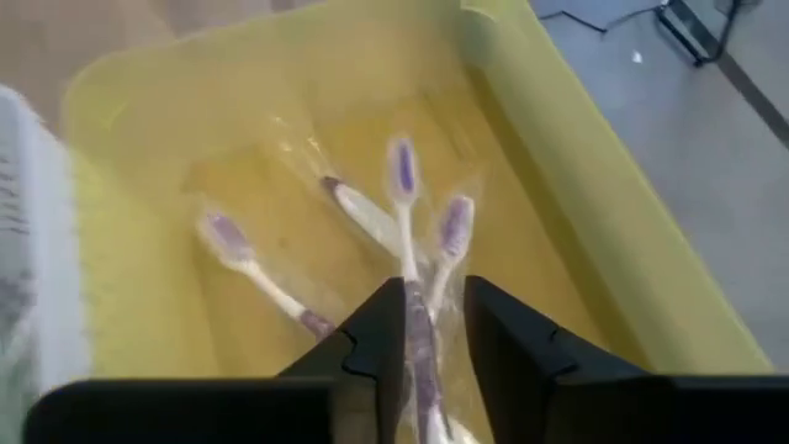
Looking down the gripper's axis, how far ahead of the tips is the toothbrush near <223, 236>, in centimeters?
around 7.5 cm
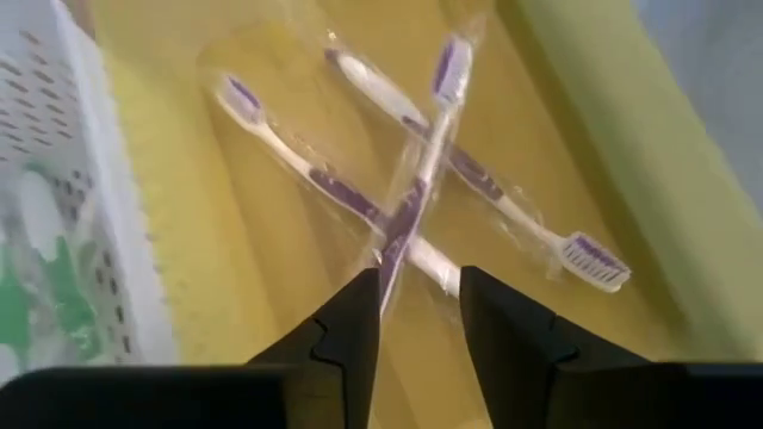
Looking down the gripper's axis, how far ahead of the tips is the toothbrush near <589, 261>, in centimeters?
around 5.9 cm
